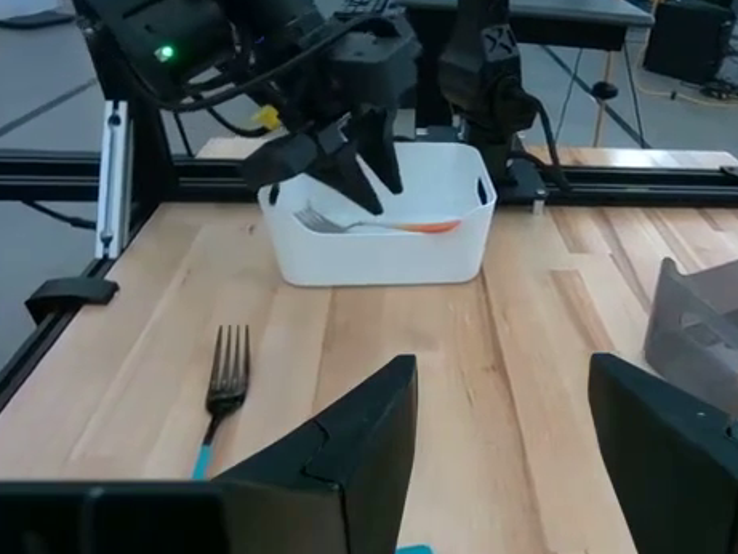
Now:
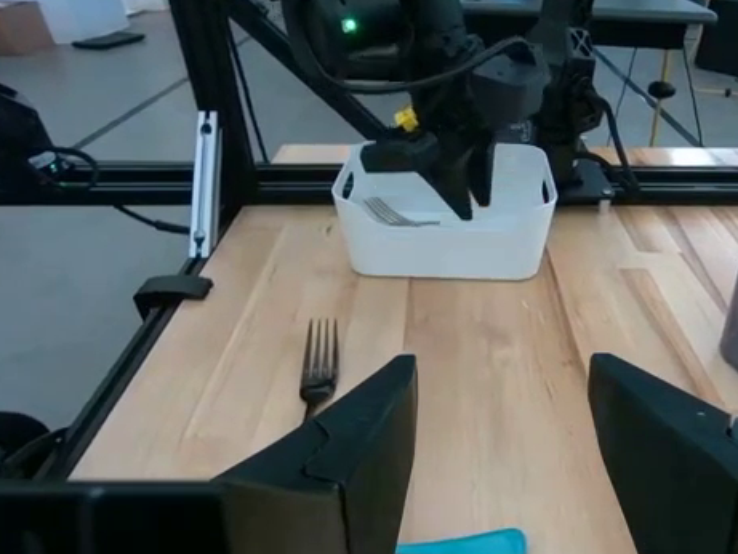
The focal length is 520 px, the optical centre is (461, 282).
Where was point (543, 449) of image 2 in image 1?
[460, 458]
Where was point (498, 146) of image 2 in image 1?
[429, 144]
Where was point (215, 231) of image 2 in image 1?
[125, 230]
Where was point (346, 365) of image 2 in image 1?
[259, 376]
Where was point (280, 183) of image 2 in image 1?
[203, 179]
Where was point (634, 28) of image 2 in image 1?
[575, 28]
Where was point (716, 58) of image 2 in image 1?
[662, 61]
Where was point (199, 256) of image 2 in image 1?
[106, 257]
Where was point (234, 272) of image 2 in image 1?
[144, 275]
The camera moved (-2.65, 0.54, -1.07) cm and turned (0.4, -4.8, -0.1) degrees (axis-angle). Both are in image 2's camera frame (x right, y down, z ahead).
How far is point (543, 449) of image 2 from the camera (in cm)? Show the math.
In image 1: (460, 458)
Lens distortion: small
With the camera's turn undone = (460, 458) rotated by (-0.4, 4.8, 0.1) degrees = (503, 463)
Parallax in x = 503 − 543 = -40 px
Pixels from centre = 503 − 461 = 42 px
Depth = (focal length × move right − pixels from centre × move ahead) ÷ parallax = (520 × (-2.65) − 42 × (-1.07)) ÷ (-40) = (-1378 − (-44.94)) ÷ (-40) = -1333.06 ÷ (-40) = 33.3 cm
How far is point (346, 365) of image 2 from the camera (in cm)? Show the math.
In image 1: (259, 376)
Lens distortion: small
With the camera's turn undone = (259, 376) rotated by (-0.4, 4.8, 0.1) degrees = (307, 377)
Parallax in x = 307 − 346 = -39 px
Pixels from centre = 307 − 461 = -154 px
Depth = (focal length × move right − pixels from centre × move ahead) ÷ parallax = (520 × (-2.65) − (-154) × (-1.07)) ÷ (-39) = (-1378 − 164.78) ÷ (-39) = -1542.78 ÷ (-39) = 39.6 cm
